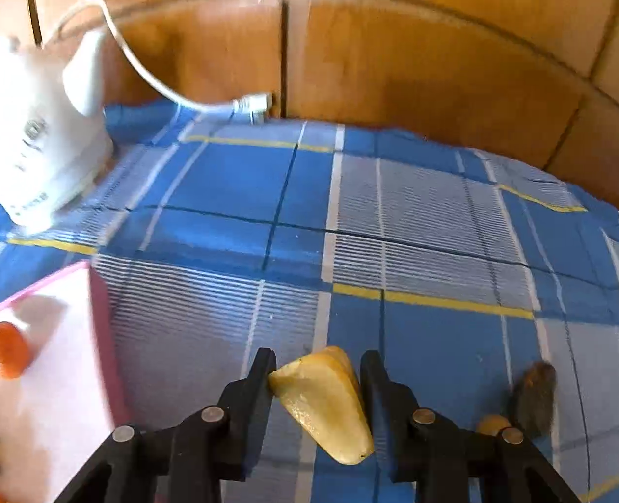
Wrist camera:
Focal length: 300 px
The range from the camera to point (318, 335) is 0.17 meters.
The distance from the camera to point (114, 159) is 0.27 meters.
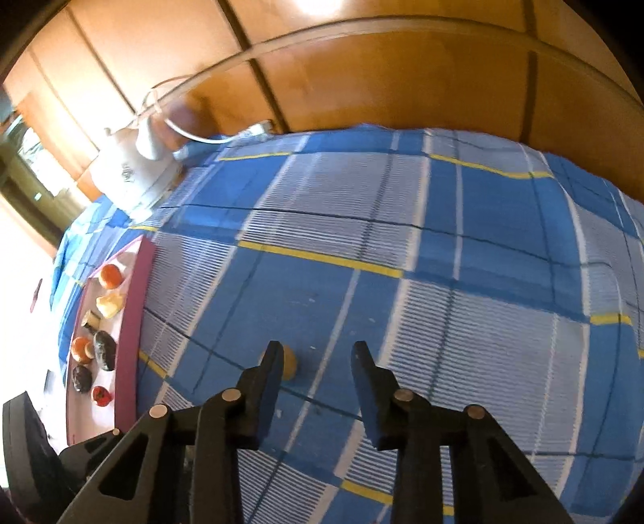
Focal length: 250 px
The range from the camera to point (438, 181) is 0.21 meters.
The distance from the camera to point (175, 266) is 0.26 meters.
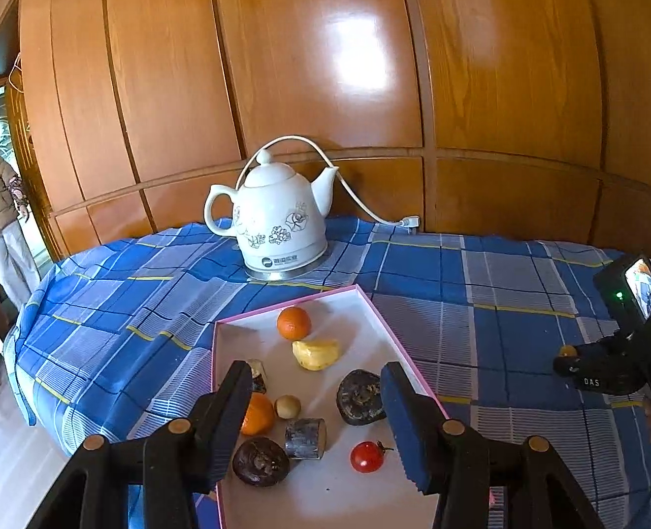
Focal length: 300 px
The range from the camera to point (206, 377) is 0.30 meters.
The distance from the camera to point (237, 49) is 0.49 meters.
